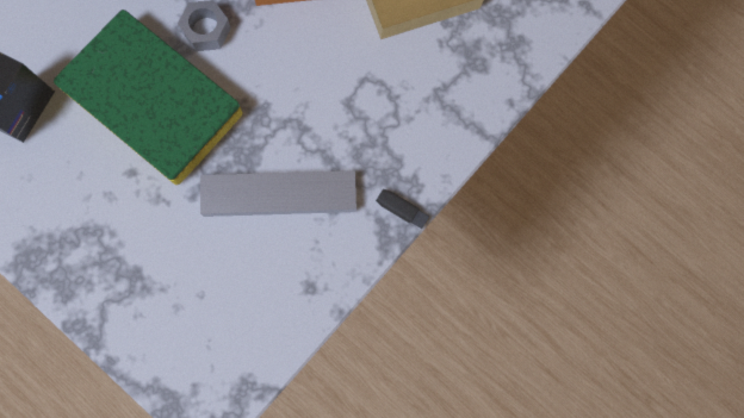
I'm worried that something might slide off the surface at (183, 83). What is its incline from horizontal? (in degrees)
0
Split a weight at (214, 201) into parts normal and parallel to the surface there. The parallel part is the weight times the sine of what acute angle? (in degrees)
0
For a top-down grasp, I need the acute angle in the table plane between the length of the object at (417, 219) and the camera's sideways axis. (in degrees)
31
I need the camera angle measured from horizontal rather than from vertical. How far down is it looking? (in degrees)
80
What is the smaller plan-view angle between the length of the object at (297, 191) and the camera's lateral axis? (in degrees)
2
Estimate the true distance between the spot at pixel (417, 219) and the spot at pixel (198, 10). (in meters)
0.226
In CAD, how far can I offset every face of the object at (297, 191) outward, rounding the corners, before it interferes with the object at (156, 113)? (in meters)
0.010
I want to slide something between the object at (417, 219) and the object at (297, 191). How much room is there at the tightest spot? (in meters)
0.015
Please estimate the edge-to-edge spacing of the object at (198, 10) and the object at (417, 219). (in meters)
0.164
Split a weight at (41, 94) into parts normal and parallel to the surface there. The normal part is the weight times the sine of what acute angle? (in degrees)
0
